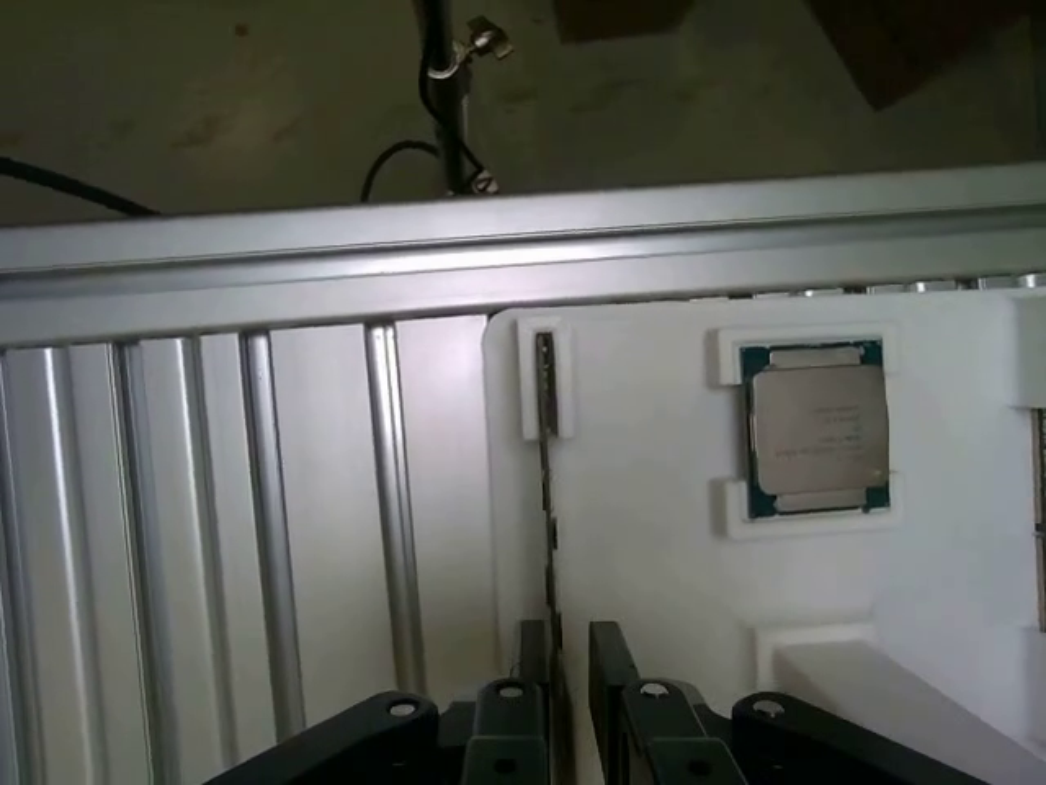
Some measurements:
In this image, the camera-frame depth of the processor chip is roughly 8 inches.
